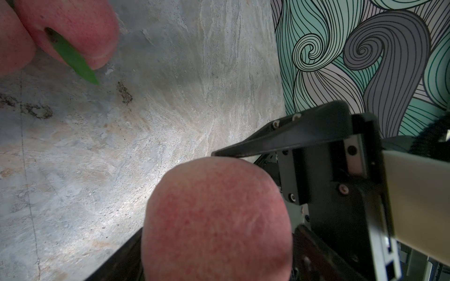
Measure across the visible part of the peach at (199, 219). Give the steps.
Real size: about 6.8 cm
Edge pixels: (144, 219), (289, 219)
Size in the image = 289 - 144 = 145 px
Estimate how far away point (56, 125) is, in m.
0.178
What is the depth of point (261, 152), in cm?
10.1
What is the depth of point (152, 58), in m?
0.248
